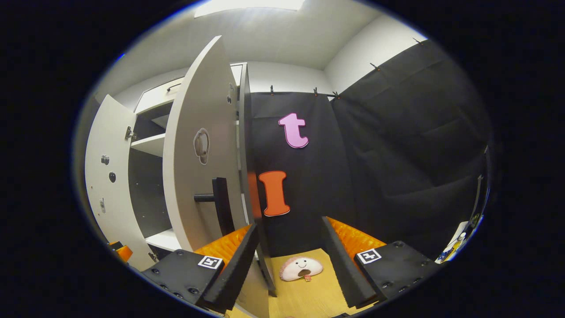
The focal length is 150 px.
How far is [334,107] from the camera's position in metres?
1.062

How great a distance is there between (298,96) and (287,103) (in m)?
0.129

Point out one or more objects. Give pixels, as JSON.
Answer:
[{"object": "dark bar handle", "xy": [219, 204]}]

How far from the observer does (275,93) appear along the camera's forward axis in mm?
1010

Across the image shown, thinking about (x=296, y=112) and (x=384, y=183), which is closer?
(x=384, y=183)

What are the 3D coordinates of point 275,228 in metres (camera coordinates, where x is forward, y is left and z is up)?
(0.846, 0.048, -0.498)

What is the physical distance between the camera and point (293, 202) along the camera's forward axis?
34.86 inches

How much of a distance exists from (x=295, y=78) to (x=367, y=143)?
4.677 feet

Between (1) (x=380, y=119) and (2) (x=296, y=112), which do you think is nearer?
(1) (x=380, y=119)

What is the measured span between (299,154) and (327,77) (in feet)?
5.613

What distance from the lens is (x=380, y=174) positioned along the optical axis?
0.701 meters

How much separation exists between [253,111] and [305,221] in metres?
0.954

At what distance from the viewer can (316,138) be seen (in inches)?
38.35

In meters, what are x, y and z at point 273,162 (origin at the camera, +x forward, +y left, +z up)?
(0.909, 0.061, 0.000)

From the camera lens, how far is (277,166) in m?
0.908

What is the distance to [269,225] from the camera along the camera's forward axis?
0.844 m

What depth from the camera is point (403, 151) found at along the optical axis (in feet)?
1.782
